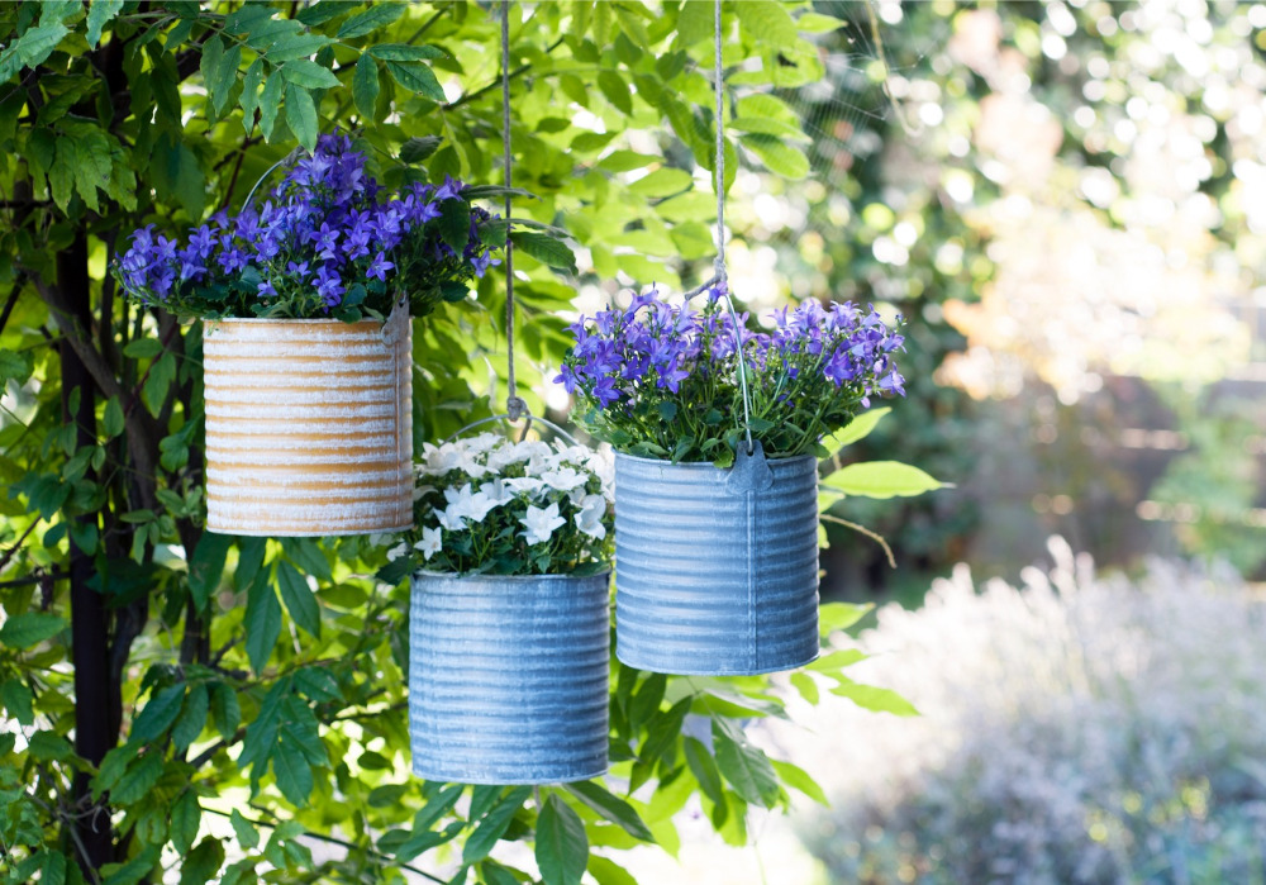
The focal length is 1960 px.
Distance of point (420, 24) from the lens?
That's 1.412 metres.
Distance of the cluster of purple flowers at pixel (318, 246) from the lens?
That's 1.184 metres.
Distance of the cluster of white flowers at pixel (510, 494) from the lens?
That's 1.235 metres.
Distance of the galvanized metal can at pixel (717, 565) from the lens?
That's 1.155 metres.
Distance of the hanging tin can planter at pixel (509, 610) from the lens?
That's 1.221 metres.
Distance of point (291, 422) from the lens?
That's 1.206 metres.
